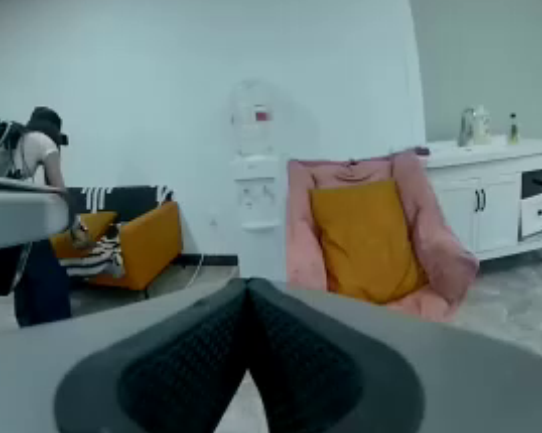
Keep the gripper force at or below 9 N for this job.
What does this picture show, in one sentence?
It shows a living space with seating, a water dispenser and a cabinet, seen from behind a robot-style gripper.
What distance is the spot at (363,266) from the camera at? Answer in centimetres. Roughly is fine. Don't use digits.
one hundred fifteen centimetres
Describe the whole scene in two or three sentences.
The view looks past a dark gripper into a pale-walled room with a pink armchair, a water dispenser and a white cabinet. On the left, a person in a dark cap stands near an orange sofa with a striped cloth on it. A few bottle-like items stand on top of the cabinet.
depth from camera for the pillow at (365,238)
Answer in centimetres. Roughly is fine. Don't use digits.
one hundred twenty-one centimetres
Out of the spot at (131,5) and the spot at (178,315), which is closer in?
the spot at (178,315)
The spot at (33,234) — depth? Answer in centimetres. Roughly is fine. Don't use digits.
fifteen centimetres
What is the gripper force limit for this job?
9 N
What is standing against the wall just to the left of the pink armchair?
It is a white water dispenser with a clear bottle on top.
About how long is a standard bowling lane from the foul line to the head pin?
It is about 18.3 metres, or 60 feet, long.
